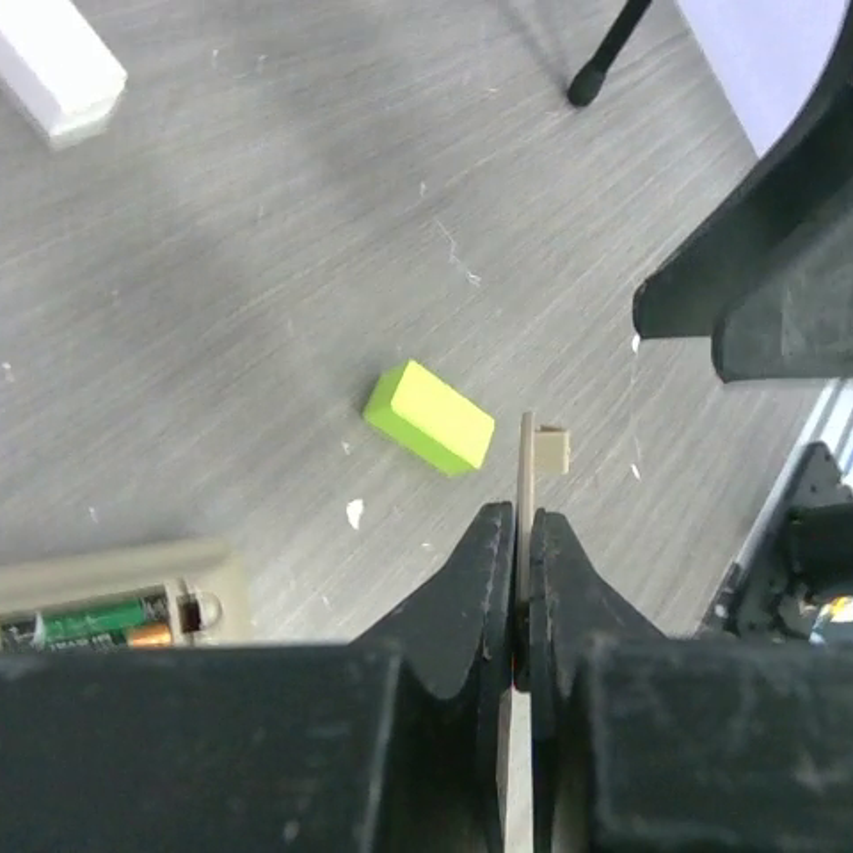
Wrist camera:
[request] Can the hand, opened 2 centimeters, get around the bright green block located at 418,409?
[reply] no
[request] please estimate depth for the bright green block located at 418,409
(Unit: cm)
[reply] around 32.2 centimeters
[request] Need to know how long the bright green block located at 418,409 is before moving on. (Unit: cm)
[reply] around 5.6 centimeters
